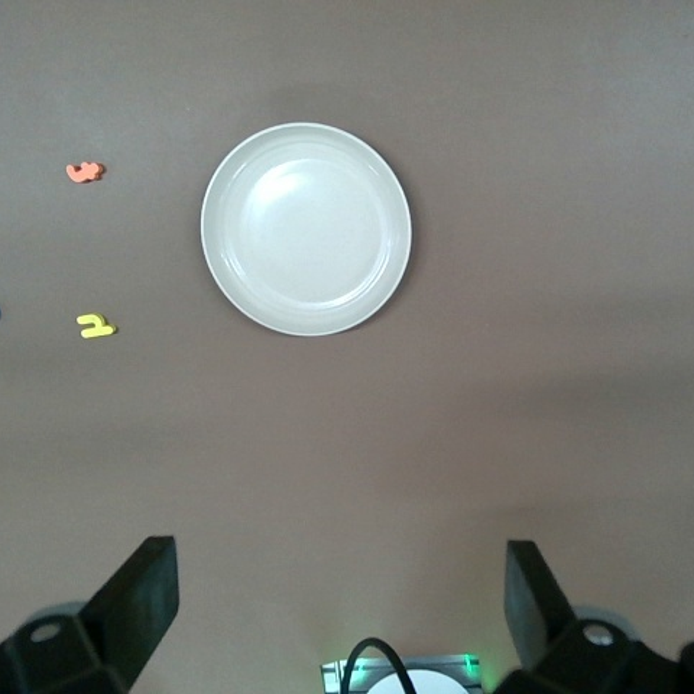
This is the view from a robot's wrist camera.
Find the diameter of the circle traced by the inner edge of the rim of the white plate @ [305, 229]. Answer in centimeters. 18.7
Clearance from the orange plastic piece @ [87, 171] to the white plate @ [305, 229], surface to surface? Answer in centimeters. 10.4
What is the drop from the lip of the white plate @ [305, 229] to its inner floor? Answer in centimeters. 1.9
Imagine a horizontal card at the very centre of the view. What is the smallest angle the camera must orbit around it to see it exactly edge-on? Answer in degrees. 74
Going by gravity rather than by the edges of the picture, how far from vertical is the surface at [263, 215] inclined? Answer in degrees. 88
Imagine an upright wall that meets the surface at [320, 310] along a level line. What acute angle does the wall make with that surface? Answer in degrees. 68
